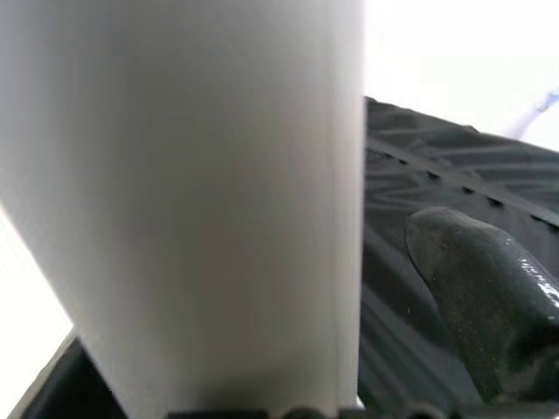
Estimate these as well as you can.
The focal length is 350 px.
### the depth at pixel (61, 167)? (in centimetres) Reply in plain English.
In camera coordinates, pixel (61, 167) has a depth of 4.6 centimeters.

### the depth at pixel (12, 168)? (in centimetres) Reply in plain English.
In camera coordinates, pixel (12, 168) has a depth of 4.9 centimeters.

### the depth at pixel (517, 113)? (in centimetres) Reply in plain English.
In camera coordinates, pixel (517, 113) has a depth of 86.9 centimeters.

